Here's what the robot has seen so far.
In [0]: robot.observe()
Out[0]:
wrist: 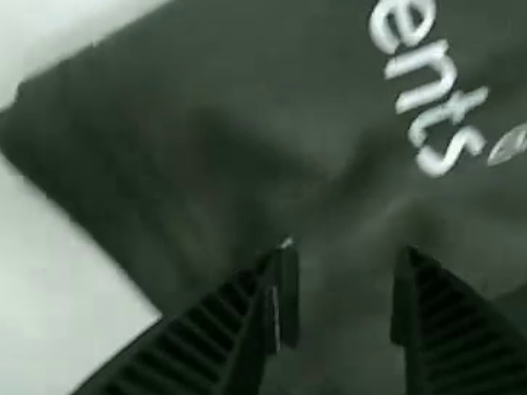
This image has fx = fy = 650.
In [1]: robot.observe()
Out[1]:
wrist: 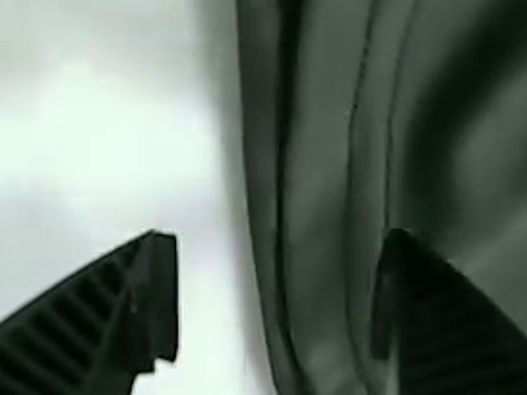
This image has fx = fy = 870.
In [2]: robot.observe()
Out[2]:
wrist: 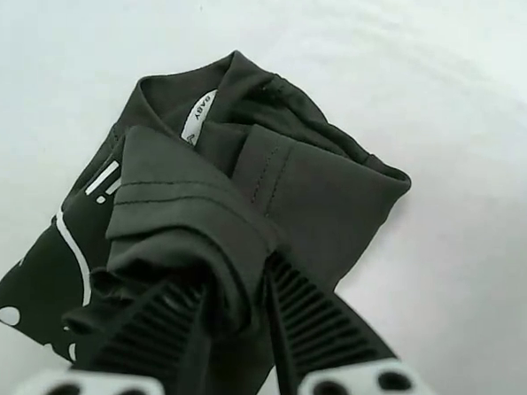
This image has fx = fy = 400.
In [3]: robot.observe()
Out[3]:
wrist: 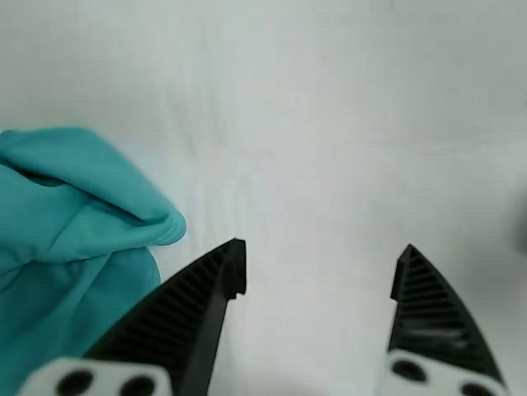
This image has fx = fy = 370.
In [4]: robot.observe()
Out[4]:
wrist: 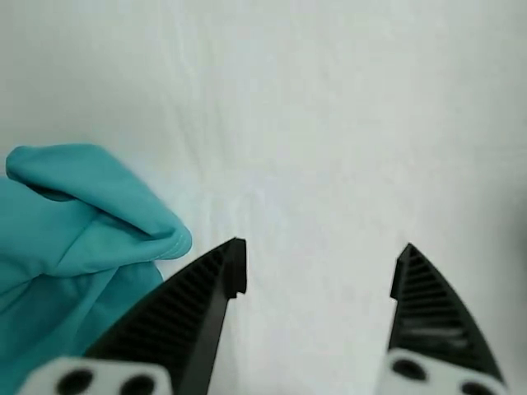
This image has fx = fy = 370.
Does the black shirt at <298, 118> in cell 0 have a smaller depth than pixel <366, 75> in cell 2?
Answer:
Yes
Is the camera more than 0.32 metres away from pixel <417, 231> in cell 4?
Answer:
No
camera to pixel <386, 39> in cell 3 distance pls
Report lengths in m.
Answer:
0.213
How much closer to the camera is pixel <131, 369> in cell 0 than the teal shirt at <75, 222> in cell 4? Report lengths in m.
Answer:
0.102
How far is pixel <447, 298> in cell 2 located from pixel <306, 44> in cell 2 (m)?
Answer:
0.138
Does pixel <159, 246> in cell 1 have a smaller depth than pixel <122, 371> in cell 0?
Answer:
No
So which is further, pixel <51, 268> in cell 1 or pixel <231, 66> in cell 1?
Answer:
pixel <51, 268> in cell 1
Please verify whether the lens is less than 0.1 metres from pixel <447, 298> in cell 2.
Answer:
No
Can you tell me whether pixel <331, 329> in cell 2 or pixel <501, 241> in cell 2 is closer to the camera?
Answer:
pixel <331, 329> in cell 2
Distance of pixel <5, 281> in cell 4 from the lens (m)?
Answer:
0.174
